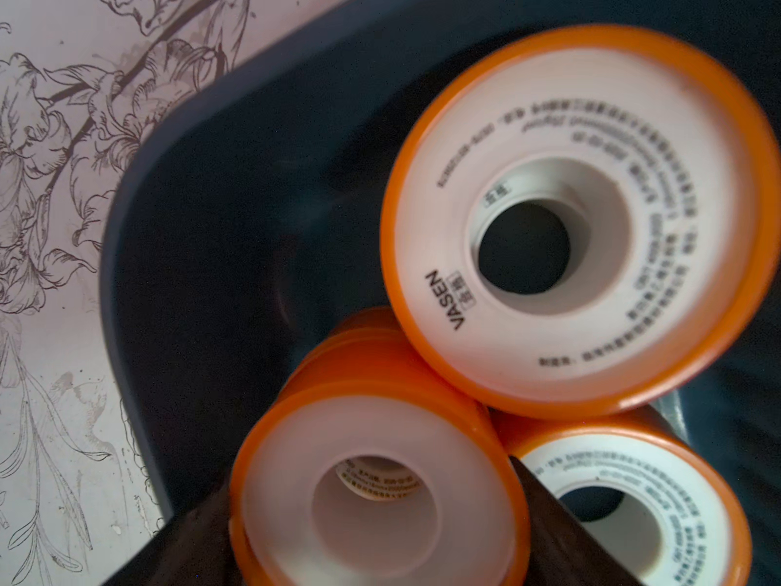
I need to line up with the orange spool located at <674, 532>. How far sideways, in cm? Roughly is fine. 8 cm to the right.
